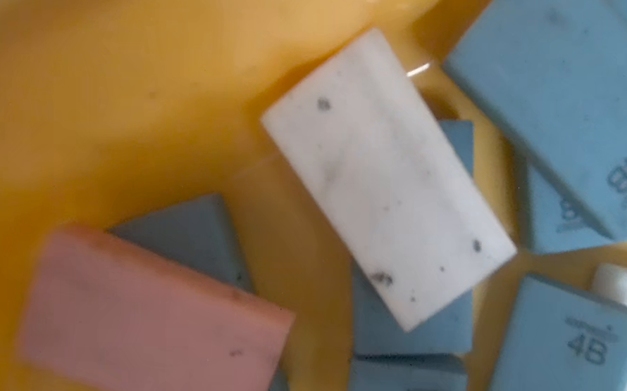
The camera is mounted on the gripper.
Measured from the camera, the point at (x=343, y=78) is 0.08 m away.
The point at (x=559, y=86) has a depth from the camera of 0.08 m.
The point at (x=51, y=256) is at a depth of 0.09 m.
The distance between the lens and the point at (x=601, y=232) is 0.08 m.
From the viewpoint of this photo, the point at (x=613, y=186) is 0.08 m away.
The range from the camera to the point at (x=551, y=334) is 0.08 m.
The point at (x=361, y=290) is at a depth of 0.09 m.
